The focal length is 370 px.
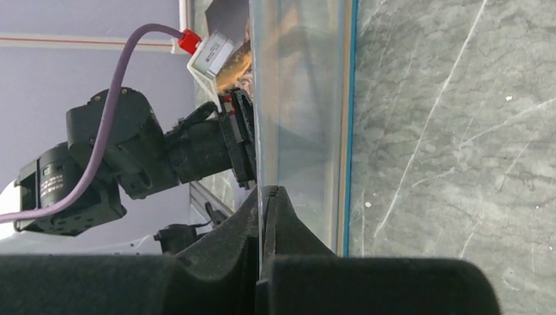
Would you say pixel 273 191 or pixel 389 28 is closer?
pixel 273 191

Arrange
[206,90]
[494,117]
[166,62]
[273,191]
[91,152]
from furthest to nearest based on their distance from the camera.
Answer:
[166,62] > [206,90] > [91,152] > [494,117] > [273,191]

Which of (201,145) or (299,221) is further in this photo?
(201,145)

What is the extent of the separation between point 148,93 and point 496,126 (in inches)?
29.29

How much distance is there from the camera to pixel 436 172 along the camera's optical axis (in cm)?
30.3

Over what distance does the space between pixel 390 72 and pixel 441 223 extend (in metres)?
0.14

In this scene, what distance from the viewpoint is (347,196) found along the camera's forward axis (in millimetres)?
404

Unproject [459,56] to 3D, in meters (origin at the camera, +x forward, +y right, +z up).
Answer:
(0.273, 0.136, 0.076)

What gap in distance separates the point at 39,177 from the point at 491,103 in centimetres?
39.1

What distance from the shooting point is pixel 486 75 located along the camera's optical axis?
25.7 centimetres

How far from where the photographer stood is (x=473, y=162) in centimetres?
27.3

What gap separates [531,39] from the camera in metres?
0.23

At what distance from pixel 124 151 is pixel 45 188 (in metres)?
0.09

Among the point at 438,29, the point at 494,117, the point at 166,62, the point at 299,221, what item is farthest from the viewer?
the point at 166,62

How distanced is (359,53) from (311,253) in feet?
1.05

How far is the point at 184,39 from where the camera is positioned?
372mm

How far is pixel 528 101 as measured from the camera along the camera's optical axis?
0.771ft

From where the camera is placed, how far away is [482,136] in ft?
0.87

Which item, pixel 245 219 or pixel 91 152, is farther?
pixel 91 152

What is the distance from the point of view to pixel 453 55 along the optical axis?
278mm

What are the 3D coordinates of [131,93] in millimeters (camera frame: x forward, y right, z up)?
(313, -123, 54)

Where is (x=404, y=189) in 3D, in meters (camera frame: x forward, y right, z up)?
(0.335, 0.114, -0.028)

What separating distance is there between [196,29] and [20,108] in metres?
0.38
